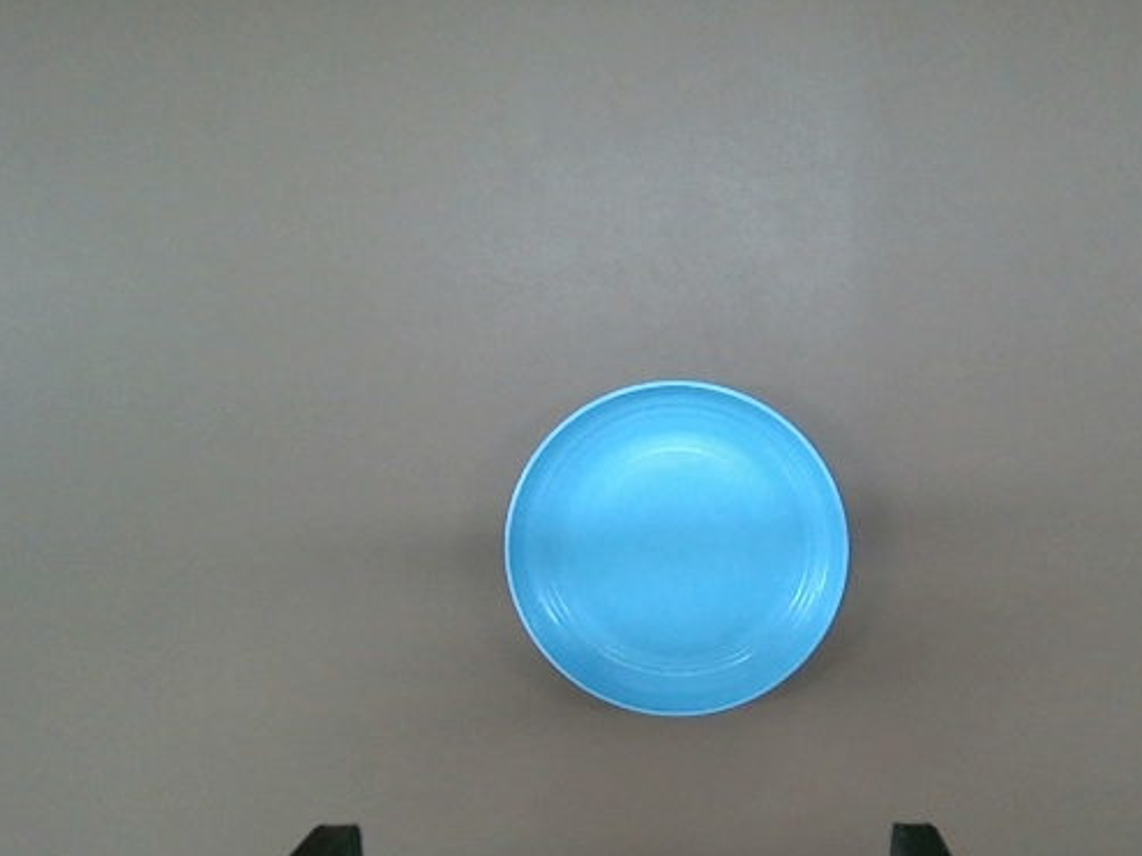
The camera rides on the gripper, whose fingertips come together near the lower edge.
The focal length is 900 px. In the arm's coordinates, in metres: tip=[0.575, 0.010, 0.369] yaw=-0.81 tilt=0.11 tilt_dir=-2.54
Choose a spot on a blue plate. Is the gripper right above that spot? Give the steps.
Blue plate: at (674, 531)
Where the gripper would land: (678, 488)
Offset right in the image ≈ -0.003 m
Offset up in the image ≈ -0.025 m
Image right, in the arm's axes = (cos(yaw), sin(yaw)) = (cos(-0.81), sin(-0.81)) = (0.689, -0.724)
Image up, in the arm's axes = (-sin(yaw), cos(yaw)) = (0.724, 0.689)
Move = offset right × image right + offset up × image up = -0.003 × (0.689, -0.724) + (-0.025) × (0.724, 0.689) = (-0.020, -0.015) m
Target = tip + move = (0.575, 0.010) + (-0.020, -0.015) = (0.555, -0.005) m
Distance to move = √((-0.020)² + (-0.015)²) = 0.025 m
Lined up (within 0.02 m)? 0.025 ≥ 0.02, so no
